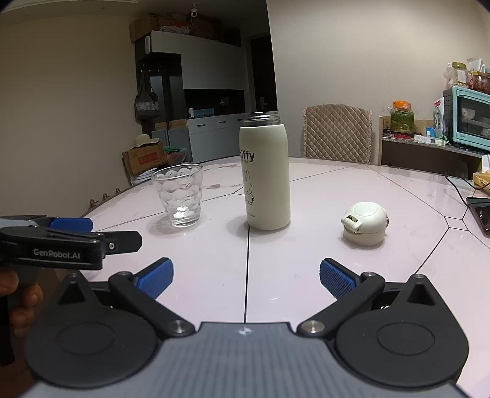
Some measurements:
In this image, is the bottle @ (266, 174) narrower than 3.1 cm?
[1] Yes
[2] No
[2]
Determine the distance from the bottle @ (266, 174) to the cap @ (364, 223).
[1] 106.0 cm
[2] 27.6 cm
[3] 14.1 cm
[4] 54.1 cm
[3]
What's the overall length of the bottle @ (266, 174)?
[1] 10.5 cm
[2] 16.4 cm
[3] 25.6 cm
[2]
